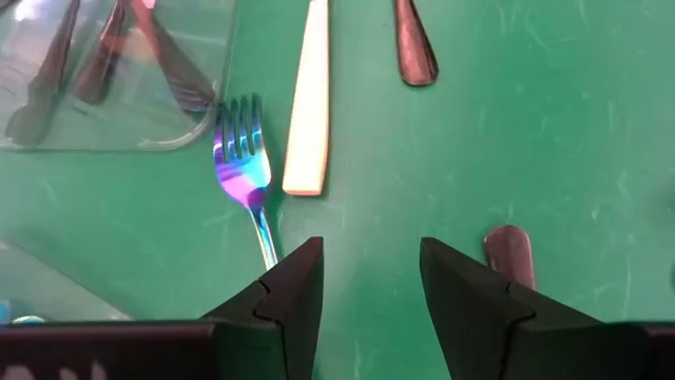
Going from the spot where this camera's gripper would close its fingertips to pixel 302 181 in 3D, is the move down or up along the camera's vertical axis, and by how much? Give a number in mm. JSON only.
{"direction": "up", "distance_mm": 25}

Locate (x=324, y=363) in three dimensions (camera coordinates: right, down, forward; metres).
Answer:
(-0.007, 0.072, 0.145)

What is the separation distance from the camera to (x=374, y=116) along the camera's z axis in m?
0.174

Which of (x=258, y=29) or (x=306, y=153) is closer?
(x=306, y=153)

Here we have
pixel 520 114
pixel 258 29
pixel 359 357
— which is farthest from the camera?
pixel 258 29

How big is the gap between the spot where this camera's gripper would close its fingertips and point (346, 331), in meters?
0.057

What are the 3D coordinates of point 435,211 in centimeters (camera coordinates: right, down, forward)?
(4.4, 0.8, 15.9)

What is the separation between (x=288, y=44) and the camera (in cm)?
18.9

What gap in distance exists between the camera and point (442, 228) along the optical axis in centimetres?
15.6

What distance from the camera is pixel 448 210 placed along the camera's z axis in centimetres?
15.8

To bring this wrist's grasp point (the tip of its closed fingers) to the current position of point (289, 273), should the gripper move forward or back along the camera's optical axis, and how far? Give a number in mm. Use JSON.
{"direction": "back", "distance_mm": 31}

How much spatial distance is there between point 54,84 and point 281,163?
0.449ft

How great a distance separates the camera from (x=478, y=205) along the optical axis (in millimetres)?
158

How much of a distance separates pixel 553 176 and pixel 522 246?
0.122 ft

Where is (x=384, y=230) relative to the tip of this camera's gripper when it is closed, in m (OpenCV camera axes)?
(0.010, -0.002, 0.049)

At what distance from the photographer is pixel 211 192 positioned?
0.556 feet

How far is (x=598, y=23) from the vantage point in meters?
0.177

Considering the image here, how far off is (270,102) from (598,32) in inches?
6.88

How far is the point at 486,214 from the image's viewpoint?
15.6 centimetres

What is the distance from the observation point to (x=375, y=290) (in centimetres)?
15.1

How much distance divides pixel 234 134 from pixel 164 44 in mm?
73

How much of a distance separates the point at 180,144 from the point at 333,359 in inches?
5.06

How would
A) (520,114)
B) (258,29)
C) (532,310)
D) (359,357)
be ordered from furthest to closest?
1. (258,29)
2. (520,114)
3. (359,357)
4. (532,310)

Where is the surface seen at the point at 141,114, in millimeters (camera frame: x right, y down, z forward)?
(-106, -42, 181)

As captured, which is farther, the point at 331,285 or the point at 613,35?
the point at 613,35

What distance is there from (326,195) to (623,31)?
0.574ft

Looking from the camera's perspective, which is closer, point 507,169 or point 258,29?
point 507,169
